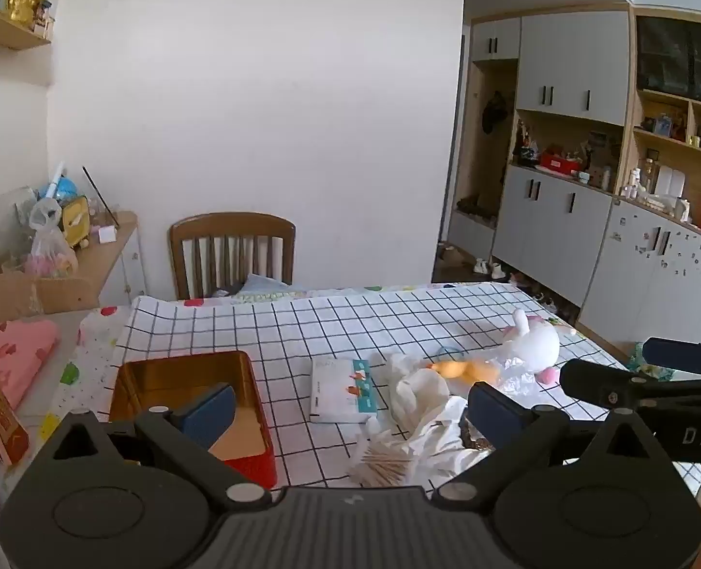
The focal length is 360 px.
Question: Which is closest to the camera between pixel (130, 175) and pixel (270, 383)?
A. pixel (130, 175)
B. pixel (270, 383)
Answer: B.

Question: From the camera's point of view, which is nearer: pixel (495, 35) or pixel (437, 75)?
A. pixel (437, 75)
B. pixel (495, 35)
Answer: A.

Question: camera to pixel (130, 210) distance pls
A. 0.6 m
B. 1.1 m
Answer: B.

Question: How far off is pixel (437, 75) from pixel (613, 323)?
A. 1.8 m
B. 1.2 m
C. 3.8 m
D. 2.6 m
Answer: A.

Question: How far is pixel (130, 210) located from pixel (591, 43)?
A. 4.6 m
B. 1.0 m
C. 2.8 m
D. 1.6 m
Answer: C.

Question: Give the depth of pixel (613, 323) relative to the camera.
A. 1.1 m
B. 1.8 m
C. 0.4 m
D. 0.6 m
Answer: B.

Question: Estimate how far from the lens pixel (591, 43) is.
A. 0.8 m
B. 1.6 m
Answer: B.

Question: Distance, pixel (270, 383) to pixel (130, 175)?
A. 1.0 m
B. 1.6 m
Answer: A.

